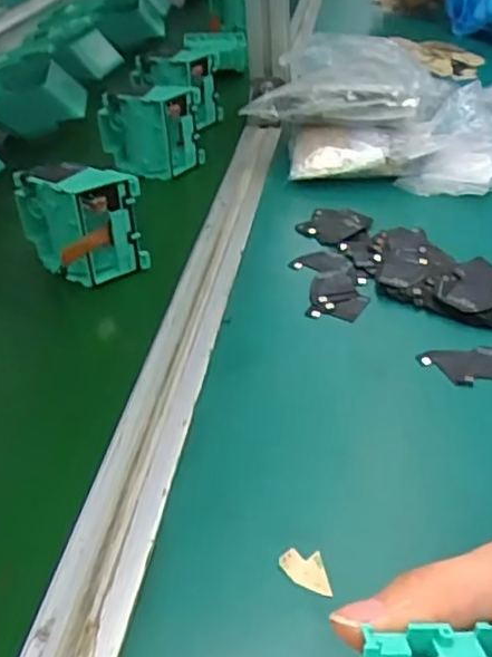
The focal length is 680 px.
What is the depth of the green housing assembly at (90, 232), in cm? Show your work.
Opposite edges: (13, 189), (140, 189)
Actual size ≈ 8.7 cm
Apparent size = 140 - 13 = 127 px
Depth = focal length * actual size / apparent size = 680 * 8.7 / 127 = 46.6 cm
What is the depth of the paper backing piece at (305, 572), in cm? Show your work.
Opposite edges: (279, 557), (332, 596)
Actual size ≈ 2.8 cm
Apparent size = sqrt((332 - 279)^2 + (596 - 557)^2) = 66 px
Depth = focal length * actual size / apparent size = 680 * 2.8 / 66 = 28.8 cm
